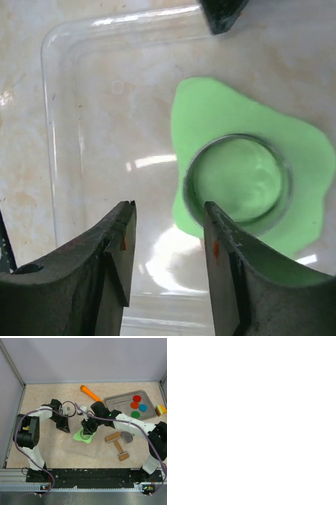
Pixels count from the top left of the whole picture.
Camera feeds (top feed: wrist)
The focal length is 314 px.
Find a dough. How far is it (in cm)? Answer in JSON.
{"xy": [209, 108], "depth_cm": 24.0}
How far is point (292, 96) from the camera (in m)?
0.226
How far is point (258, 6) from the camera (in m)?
0.227
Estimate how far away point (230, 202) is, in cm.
23.6
